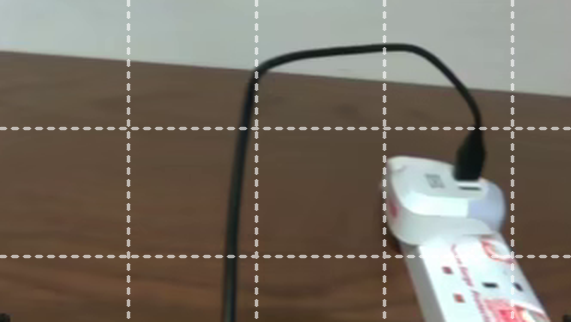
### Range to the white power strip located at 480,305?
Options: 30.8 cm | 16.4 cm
30.8 cm

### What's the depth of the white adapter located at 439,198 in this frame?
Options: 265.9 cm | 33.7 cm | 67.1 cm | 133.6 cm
33.7 cm

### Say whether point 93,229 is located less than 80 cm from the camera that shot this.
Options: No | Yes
Yes

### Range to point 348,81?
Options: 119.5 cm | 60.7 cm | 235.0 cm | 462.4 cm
60.7 cm

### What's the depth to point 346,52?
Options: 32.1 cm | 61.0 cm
61.0 cm

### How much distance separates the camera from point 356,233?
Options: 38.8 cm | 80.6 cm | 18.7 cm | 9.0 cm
38.8 cm

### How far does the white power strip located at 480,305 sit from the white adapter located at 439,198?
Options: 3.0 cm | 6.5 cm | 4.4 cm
6.5 cm

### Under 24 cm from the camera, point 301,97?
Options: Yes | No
No

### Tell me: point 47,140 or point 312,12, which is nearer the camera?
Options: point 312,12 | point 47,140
point 47,140

